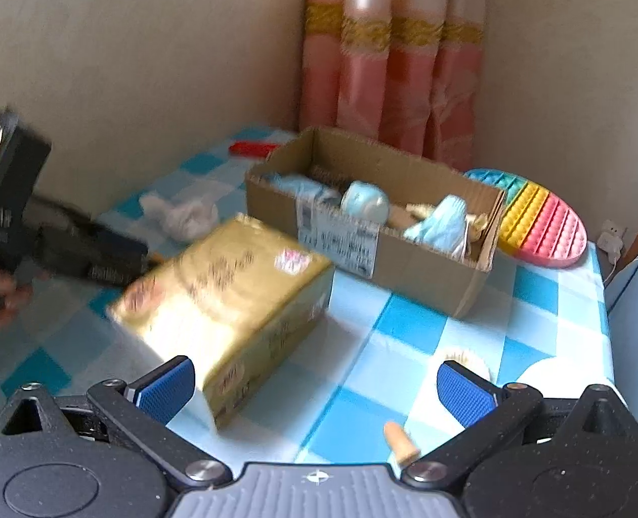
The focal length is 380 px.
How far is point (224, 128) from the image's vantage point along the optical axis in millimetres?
541

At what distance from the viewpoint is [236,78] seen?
512 mm

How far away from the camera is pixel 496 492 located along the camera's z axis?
46mm

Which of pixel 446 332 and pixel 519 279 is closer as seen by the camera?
pixel 446 332

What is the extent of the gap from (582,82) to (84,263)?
3.804ft

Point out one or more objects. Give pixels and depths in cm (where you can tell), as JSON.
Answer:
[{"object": "rainbow bubble mat", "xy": [543, 220], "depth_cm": 42.4}, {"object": "white scrunchie", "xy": [465, 360]}]

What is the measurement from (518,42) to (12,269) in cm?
115.0

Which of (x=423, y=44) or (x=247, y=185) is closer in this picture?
(x=247, y=185)

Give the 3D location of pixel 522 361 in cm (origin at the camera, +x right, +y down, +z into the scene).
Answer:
(17.1, 8.4, 27.5)

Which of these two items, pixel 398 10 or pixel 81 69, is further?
pixel 398 10

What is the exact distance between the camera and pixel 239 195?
0.428m

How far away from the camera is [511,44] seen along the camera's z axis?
0.823 m

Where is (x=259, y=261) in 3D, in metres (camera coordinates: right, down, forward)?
(-0.040, 0.002, 0.253)

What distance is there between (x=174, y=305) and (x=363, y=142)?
0.273m

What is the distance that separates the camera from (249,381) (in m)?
0.224

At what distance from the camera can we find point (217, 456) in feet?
0.672

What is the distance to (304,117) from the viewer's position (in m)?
0.691

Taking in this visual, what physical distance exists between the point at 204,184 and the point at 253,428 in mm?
316
